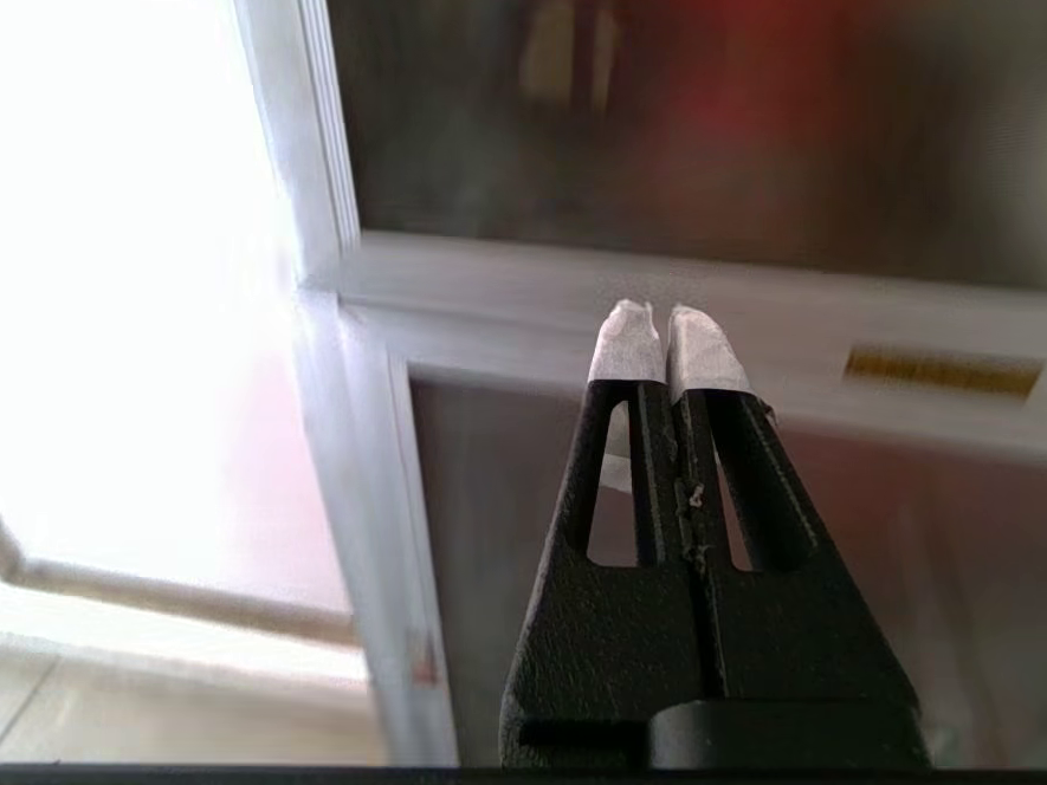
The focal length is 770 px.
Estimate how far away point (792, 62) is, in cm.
29.6
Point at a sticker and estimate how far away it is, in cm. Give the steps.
Pixel: (1001, 375)
Opposite edges: (848, 357), (1037, 380)
Size in pixels = sqrt((1037 - 848)^2 + (380 - 357)^2) = 190 px
Actual size: about 8.8 cm
Depth = focal length * actual size / size in pixels = 770 * 8.8 / 190 = 35.7 cm
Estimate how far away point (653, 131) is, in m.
0.32
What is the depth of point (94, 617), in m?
1.07
